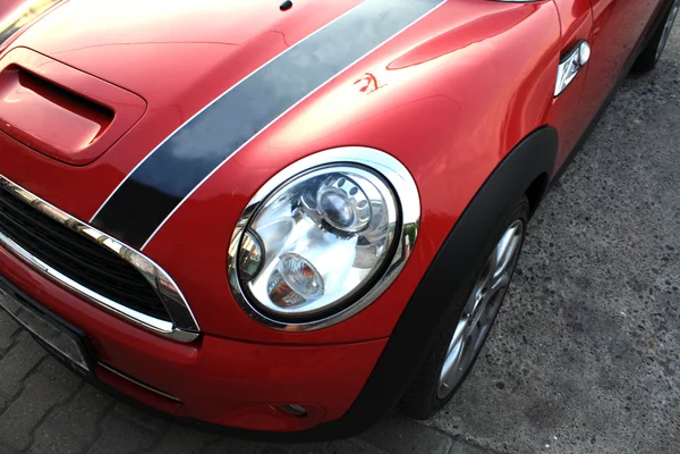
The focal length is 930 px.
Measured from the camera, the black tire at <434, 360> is 5.1 feet away.
